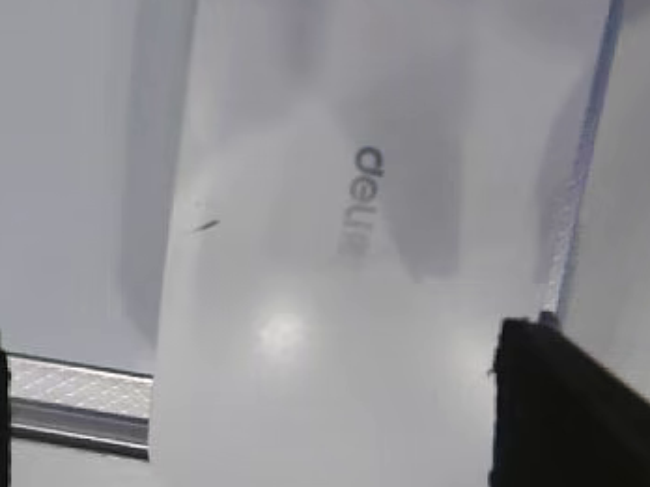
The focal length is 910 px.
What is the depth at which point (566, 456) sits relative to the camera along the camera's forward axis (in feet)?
0.329

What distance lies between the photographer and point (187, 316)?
166mm

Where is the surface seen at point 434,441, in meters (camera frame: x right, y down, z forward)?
(0.020, 0.036, 0.171)

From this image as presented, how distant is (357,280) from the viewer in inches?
6.35

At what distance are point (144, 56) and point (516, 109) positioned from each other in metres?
0.076

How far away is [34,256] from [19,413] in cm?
3.4

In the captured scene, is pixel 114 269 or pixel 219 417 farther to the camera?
pixel 114 269

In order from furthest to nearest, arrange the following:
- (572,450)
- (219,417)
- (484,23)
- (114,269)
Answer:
(114,269)
(219,417)
(484,23)
(572,450)

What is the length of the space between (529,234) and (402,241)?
0.069 feet

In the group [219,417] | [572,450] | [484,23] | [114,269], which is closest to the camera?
[572,450]

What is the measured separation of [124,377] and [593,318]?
101 millimetres

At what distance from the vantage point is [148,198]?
0.633 ft

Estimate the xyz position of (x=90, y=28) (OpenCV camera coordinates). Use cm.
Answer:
(-4.8, -4.4, 18.2)

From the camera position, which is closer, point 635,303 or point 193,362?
point 193,362

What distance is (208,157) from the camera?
15.7cm

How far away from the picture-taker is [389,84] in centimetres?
15.1

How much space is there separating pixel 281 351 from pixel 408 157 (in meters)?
0.042

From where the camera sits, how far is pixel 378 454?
17.3 cm

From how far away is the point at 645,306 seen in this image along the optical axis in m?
0.198

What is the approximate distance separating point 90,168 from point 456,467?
9.5 centimetres

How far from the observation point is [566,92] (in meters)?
0.151

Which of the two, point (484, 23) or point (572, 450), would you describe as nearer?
point (572, 450)

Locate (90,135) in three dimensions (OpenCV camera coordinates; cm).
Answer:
(-4.9, -2.3, 18.9)
